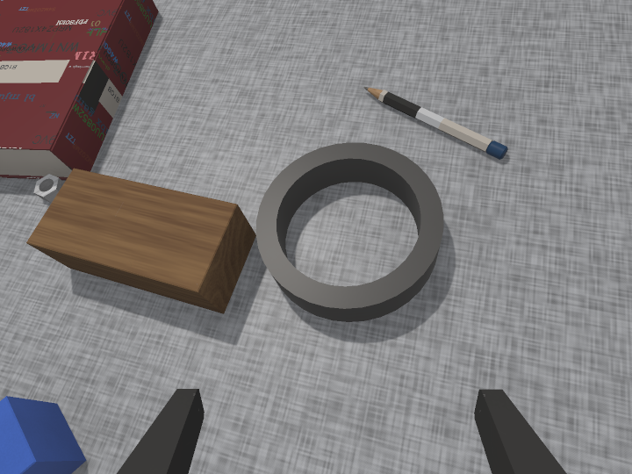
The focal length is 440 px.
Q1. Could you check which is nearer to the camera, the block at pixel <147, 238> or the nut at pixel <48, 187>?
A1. the block

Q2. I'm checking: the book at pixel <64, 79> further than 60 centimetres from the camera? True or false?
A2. false

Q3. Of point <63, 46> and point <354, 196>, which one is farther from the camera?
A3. point <63, 46>

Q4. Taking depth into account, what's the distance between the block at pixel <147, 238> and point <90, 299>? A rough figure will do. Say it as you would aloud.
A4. seven centimetres

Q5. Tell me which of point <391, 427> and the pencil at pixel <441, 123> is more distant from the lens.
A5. the pencil at pixel <441, 123>

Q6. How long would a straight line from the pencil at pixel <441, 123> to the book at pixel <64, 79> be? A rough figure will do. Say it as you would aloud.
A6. twenty-five centimetres

